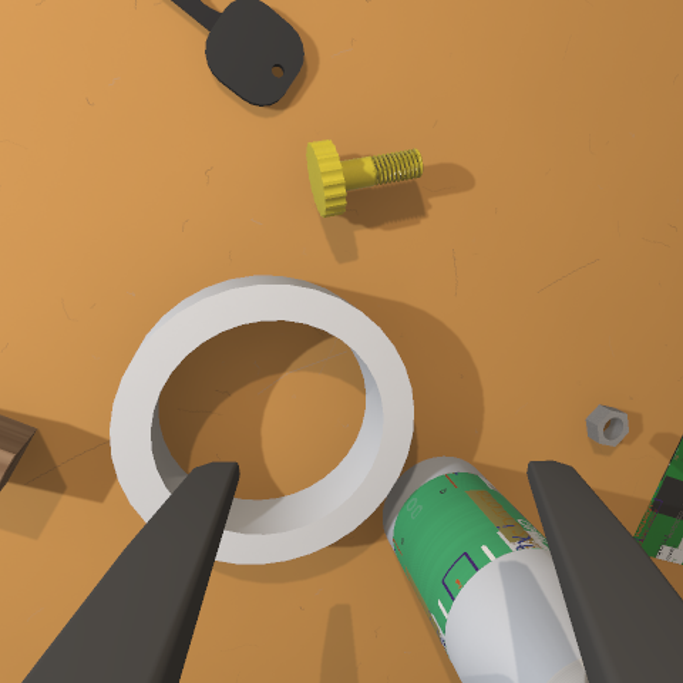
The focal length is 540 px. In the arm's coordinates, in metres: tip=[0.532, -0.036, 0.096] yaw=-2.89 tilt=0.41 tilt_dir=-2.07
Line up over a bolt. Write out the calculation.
Bolt: pixel (353, 174)
Going straight down, the gripper lands at: (296, 332)
Gap right in the image ~ 0.018 m
Gap up in the image ~ 0.055 m
Image right, in the arm's axes = (cos(yaw), sin(yaw)) = (cos(-2.89), sin(-2.89)) = (-0.969, -0.249)
Image up, in the arm's axes = (-sin(yaw), cos(yaw)) = (0.249, -0.969)
Move = gap right * image right + gap up * image up = 0.018 * (-0.969, -0.249) + 0.055 * (0.249, -0.969) = (-0.004, -0.058) m
New position = tip + move = (0.532, -0.036) + (-0.004, -0.058) = (0.528, -0.094) m
Length of the move = sqrt((-0.004)**2 + (-0.058)**2) = 0.058 m
Lined up already (within 0.02 m)? 0.058 >= 0.02, so no
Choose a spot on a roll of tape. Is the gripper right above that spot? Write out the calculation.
Roll of tape: pixel (308, 507)
Going straight down, the gripper lands at: (296, 332)
Gap right in the image ~ 0.000 m
Gap up in the image ~ -0.064 m
Image right, in the arm's axes = (cos(yaw), sin(yaw)) = (cos(-2.89), sin(-2.89)) = (-0.969, -0.249)
Image up, in the arm's axes = (-sin(yaw), cos(yaw)) = (0.249, -0.969)
Move = gap right * image right + gap up * image up = 0.000 * (-0.969, -0.249) + (-0.064) * (0.249, -0.969) = (-0.016, 0.062) m
New position = tip + move = (0.532, -0.036) + (-0.016, 0.062) = (0.516, 0.026) m
Length of the move = sqrt((-0.016)**2 + 0.062**2) = 0.064 m
Lined up (within 0.02 m)? 0.064 >= 0.02, so no
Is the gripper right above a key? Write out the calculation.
Key: pixel (249, 49)
Going straight down, the gripper lands at: (296, 332)
Gap right in the image ~ -0.012 m
Gap up in the image ~ 0.093 m
Image right, in the arm's axes = (cos(yaw), sin(yaw)) = (cos(-2.89), sin(-2.89)) = (-0.969, -0.249)
Image up, in the arm's axes = (-sin(yaw), cos(yaw)) = (0.249, -0.969)
Move = gap right * image right + gap up * image up = -0.012 * (-0.969, -0.249) + 0.093 * (0.249, -0.969) = (0.035, -0.087) m
New position = tip + move = (0.532, -0.036) + (0.035, -0.087) = (0.567, -0.123) m
Length of the move = sqrt(0.035**2 + (-0.087)**2) = 0.094 m
Lined up (within 0.02 m)? 0.094 >= 0.02, so no
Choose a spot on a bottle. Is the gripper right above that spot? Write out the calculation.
Bottle: pixel (481, 576)
Going straight down, the gripper lands at: (296, 332)
Gap right in the image ~ 0.043 m
Gap up in the image ~ -0.062 m
Image right, in the arm's axes = (cos(yaw), sin(yaw)) = (cos(-2.89), sin(-2.89)) = (-0.969, -0.249)
Image up, in the arm's axes = (-sin(yaw), cos(yaw)) = (0.249, -0.969)
Move = gap right * image right + gap up * image up = 0.043 * (-0.969, -0.249) + (-0.062) * (0.249, -0.969) = (-0.057, 0.049) m
New position = tip + move = (0.532, -0.036) + (-0.057, 0.049) = (0.475, 0.013) m
Length of the move = sqrt((-0.057)**2 + 0.049**2) = 0.075 m
Lined up (within 0.02 m)? 0.075 >= 0.02, so no
